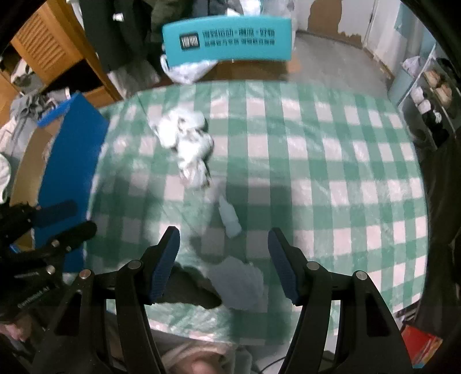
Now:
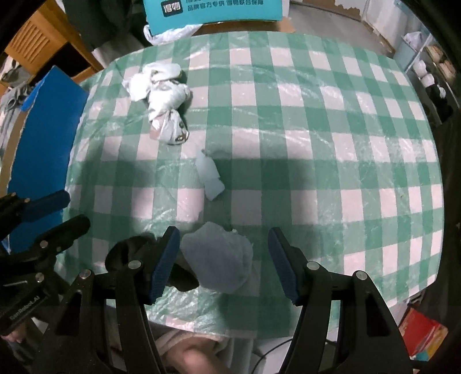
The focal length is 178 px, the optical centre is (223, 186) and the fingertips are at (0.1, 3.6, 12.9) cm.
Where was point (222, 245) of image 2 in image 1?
[241, 274]
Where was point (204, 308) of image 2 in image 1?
[223, 322]
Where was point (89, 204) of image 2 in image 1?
[117, 234]
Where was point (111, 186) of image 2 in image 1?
[139, 220]
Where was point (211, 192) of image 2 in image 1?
[231, 231]
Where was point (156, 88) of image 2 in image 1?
[184, 137]
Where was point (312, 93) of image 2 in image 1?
[316, 145]
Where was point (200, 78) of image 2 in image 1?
[220, 127]
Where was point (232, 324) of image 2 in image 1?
[246, 334]
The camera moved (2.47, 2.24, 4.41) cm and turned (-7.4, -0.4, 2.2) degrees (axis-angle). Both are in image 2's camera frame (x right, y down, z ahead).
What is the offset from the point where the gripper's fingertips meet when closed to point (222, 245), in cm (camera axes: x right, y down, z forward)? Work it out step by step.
Same point in image 1: (241, 274)
Lens distortion: too large to triangulate
Estimated depth ≈ 13.2 cm
Right of the camera ≈ -0.1 cm
Down from the camera ≈ 4.6 cm
From the fingertips = (right, down, depth) - fingertips = (-0.1, 4.6, 13.2) - (0.1, 3.6, 12.9) = (-0.2, 1.0, 0.3) cm
If I closed now, would that point be between the fingertips? yes
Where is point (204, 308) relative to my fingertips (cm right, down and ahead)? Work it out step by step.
Same point in image 1: (223, 322)
Lens distortion: too large to triangulate
Estimated depth ≈ 13.9 cm
Right of the camera ≈ -1.8 cm
Down from the camera ≈ 11.6 cm
From the fingertips = (right, down, depth) - fingertips = (-1.8, 11.6, 13.9) - (0.1, 3.6, 12.9) = (-1.9, 8.0, 1.0) cm
If I closed now, would that point be between the fingertips? no
